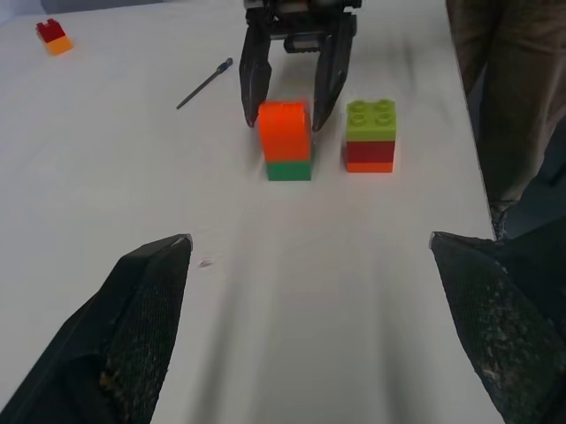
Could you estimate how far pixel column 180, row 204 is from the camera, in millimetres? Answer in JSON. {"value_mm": 253}
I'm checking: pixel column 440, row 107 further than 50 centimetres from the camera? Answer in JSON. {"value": false}
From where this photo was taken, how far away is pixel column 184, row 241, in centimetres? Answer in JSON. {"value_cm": 9.7}
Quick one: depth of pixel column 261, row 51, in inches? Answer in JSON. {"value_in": 10.1}
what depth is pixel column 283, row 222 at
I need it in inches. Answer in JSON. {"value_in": 8.9}
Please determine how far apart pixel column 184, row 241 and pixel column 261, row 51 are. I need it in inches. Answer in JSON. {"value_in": 8.1}
